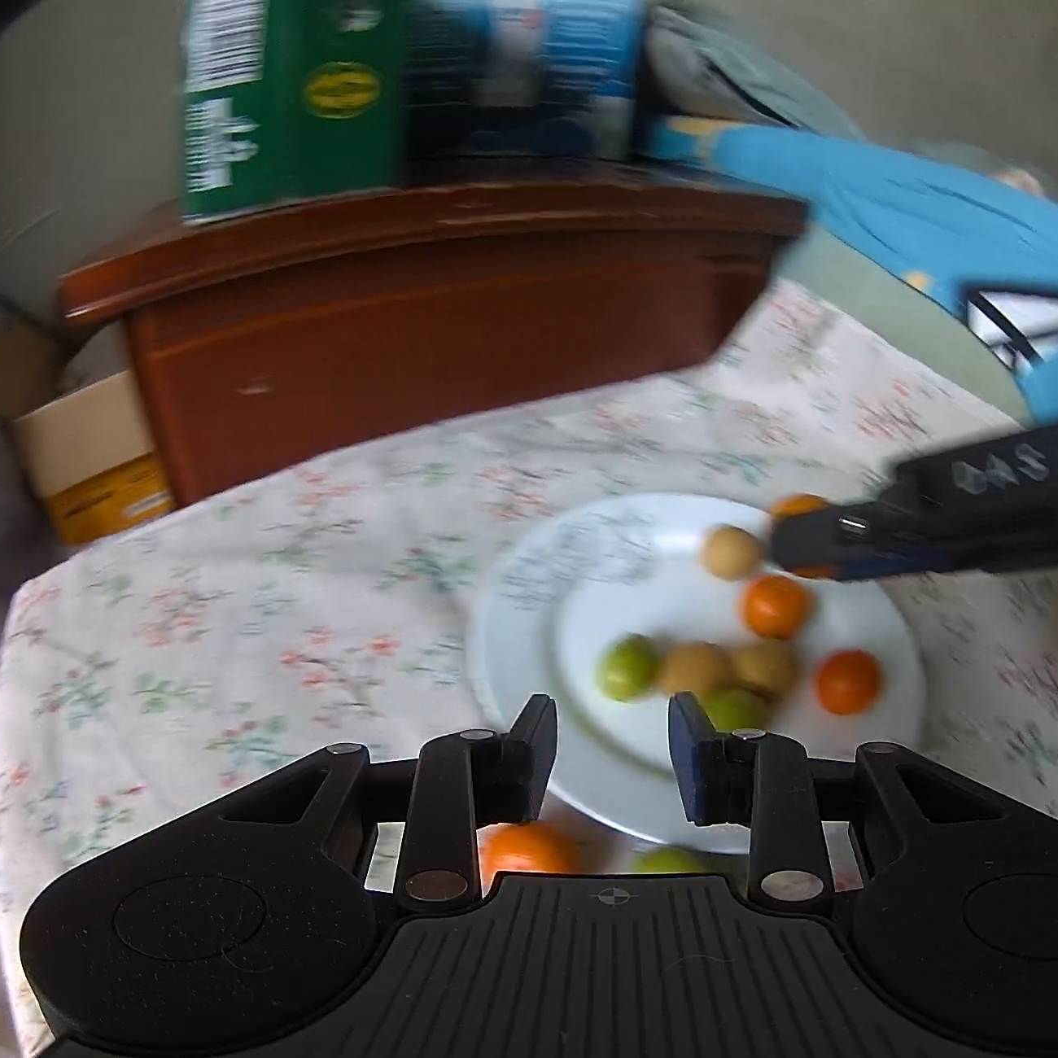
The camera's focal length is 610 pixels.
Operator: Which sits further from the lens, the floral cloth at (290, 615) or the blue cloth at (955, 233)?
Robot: the blue cloth
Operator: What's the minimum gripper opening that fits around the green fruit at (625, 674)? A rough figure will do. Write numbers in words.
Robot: two centimetres
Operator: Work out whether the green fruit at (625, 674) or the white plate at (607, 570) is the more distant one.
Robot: the white plate
